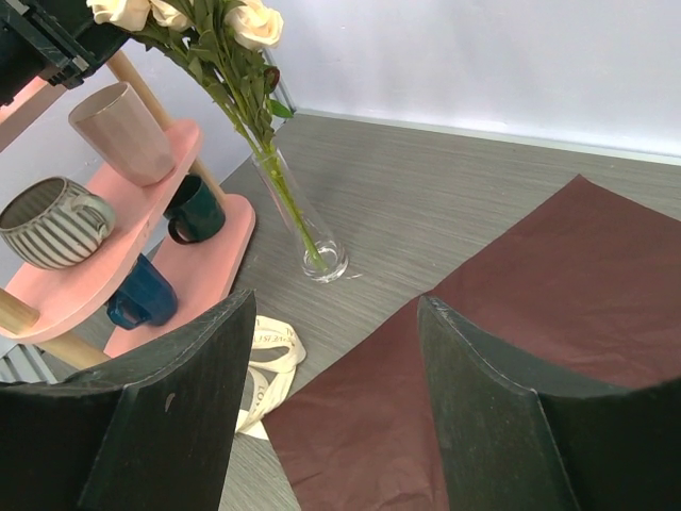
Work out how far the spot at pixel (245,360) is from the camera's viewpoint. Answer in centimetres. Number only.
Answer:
13.7
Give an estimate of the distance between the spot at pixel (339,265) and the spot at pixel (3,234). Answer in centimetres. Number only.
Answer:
39.4
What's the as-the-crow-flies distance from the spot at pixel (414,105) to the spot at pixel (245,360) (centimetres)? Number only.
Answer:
73.8
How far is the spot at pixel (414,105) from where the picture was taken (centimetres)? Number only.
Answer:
78.3
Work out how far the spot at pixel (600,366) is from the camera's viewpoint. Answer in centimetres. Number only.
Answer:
40.9
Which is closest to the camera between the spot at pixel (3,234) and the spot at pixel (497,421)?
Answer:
spot at pixel (497,421)
